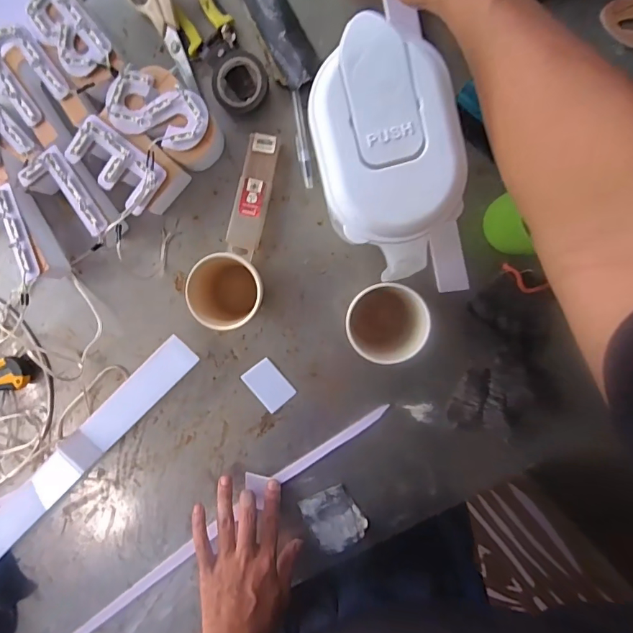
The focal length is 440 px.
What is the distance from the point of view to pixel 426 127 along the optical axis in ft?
1.007

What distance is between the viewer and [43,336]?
20.06 inches

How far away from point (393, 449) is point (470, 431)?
0.270 feet

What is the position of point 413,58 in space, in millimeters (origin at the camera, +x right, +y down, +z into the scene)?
(62, -171, 303)

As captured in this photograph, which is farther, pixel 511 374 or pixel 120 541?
pixel 120 541

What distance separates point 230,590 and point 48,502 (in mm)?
247

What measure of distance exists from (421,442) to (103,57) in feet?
1.759

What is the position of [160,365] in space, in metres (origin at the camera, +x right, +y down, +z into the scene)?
(-0.178, 0.055, 0.480)

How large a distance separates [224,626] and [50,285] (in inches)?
16.58

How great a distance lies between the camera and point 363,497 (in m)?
0.523

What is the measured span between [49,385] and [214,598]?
0.310m

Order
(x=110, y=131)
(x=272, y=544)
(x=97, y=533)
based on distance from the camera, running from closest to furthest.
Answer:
(x=110, y=131) < (x=272, y=544) < (x=97, y=533)

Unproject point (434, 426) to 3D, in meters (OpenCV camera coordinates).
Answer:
(0.124, 0.119, 0.512)

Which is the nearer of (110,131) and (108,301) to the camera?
(110,131)

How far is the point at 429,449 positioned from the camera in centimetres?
51.5

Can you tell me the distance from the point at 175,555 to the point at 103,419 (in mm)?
197

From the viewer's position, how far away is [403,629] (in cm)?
42.3

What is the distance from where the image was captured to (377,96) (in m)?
0.305

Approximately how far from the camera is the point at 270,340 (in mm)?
509

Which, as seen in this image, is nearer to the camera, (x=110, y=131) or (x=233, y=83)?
(x=110, y=131)

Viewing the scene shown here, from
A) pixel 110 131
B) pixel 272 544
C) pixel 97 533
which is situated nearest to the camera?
pixel 110 131

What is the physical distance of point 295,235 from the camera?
499 millimetres

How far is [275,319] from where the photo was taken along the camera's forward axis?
0.507 meters
